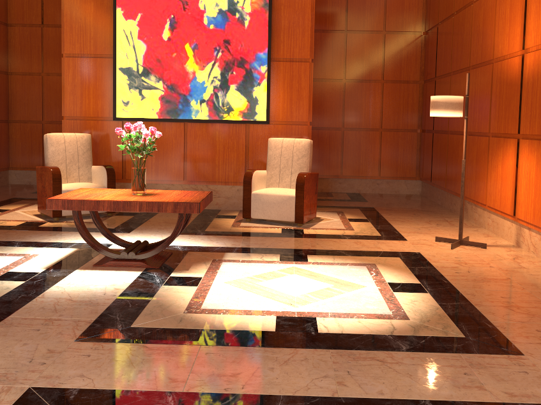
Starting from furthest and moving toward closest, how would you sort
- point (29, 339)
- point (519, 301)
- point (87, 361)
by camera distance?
point (519, 301) > point (29, 339) > point (87, 361)

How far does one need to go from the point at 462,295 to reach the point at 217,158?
13.5 ft

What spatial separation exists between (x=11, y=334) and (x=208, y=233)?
292 centimetres

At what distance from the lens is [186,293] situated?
3805 mm

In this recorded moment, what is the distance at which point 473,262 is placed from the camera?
4837 mm

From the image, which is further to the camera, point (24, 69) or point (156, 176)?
point (24, 69)

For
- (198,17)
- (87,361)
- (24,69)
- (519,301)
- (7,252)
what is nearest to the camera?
(87,361)

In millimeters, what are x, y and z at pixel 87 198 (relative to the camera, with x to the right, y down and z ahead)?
(-1410, -36, 4372)

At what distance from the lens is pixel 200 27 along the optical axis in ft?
23.0

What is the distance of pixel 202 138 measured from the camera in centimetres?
725

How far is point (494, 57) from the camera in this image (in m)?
5.99

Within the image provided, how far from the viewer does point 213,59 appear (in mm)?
7048

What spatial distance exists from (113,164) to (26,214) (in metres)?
1.22

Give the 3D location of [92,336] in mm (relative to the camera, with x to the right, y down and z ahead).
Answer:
(-938, 703, 3040)

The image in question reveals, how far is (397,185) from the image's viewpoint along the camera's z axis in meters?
9.49

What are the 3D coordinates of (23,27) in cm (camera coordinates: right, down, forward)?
(-411, -292, 927)

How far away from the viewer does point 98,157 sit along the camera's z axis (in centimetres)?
733

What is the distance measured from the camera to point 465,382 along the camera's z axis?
8.49 ft

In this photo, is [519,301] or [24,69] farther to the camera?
[24,69]

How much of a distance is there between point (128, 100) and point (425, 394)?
18.7 feet

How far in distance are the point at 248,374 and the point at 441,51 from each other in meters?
6.77

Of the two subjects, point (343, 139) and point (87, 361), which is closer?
point (87, 361)

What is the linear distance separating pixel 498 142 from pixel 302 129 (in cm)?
240
